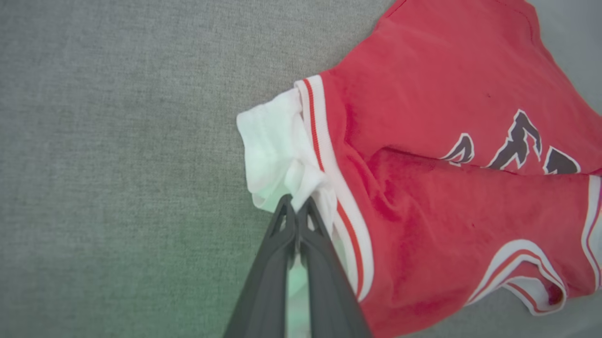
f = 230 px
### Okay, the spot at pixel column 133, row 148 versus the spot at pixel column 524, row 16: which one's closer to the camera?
The spot at pixel column 133, row 148

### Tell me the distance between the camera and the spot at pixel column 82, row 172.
10.4 centimeters

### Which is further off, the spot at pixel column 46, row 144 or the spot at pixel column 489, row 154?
The spot at pixel column 489, row 154

